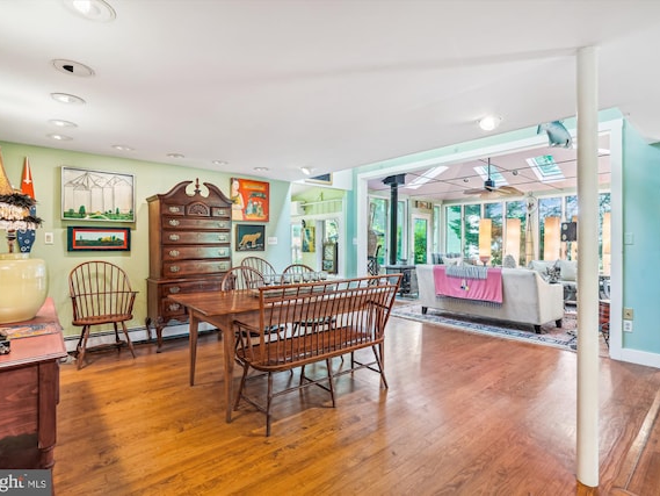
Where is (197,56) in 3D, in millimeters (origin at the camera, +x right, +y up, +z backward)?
(-672, 977, -1849)

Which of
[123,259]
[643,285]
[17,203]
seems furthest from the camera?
[123,259]

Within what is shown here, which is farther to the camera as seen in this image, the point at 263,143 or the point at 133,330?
the point at 133,330

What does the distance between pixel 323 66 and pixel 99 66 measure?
120 cm

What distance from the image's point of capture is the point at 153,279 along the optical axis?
13.5 ft

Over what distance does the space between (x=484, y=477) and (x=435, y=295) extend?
3.92 metres

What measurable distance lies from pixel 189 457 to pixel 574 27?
9.31ft

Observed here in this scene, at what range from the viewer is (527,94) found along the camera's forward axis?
7.44 feet

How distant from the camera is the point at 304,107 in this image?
2553 mm

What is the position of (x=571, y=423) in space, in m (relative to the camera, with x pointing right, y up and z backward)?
(1.56, -1.13, -2.25)

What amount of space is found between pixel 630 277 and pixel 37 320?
4563 millimetres

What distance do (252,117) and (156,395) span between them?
2.24 m

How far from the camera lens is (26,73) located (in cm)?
206

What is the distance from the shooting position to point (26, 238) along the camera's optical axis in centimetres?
356

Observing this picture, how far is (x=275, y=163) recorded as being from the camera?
4.30 m

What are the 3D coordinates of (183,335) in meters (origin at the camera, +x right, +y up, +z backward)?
(-1.84, -1.10, -4.58)

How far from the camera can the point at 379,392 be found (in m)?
2.78

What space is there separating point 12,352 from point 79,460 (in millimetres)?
1142

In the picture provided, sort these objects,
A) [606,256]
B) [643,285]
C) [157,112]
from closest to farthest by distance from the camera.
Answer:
[157,112]
[643,285]
[606,256]

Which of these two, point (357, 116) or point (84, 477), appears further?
point (357, 116)

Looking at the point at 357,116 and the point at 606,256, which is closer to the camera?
the point at 357,116

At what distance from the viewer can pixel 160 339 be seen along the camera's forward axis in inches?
153

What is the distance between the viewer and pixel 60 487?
1748 mm
